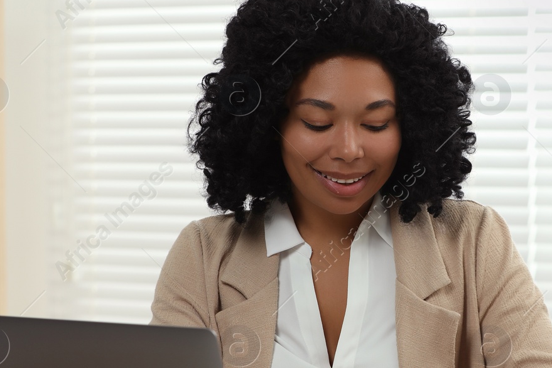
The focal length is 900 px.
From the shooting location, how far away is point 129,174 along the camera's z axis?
3365 mm

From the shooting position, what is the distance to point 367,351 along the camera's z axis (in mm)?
1736

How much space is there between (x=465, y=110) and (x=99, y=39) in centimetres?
180

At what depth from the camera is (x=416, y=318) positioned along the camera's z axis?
1716mm

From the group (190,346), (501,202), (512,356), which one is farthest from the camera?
(501,202)

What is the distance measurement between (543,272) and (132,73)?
164 centimetres

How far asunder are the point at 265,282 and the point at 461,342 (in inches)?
16.3

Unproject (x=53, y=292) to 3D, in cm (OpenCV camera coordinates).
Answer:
(-84, 41, 350)

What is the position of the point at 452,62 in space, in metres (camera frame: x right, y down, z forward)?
(0.38, -0.26, 1.92)

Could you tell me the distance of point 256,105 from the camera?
1.81m

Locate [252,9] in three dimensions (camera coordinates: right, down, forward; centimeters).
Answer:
(-5, -36, 187)

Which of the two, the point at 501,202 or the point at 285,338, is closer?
the point at 285,338

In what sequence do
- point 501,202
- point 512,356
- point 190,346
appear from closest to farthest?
point 190,346 → point 512,356 → point 501,202

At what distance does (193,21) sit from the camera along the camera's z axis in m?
3.28

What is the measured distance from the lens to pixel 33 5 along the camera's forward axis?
3.50 m

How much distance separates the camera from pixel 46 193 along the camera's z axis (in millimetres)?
3515

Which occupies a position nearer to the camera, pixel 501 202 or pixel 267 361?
pixel 267 361

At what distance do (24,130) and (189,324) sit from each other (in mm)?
2002

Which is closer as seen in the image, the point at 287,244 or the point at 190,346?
the point at 190,346

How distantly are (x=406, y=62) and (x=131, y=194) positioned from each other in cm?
176

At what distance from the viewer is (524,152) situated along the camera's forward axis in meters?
2.82

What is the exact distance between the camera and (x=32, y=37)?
3495 millimetres

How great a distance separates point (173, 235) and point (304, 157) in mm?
1602
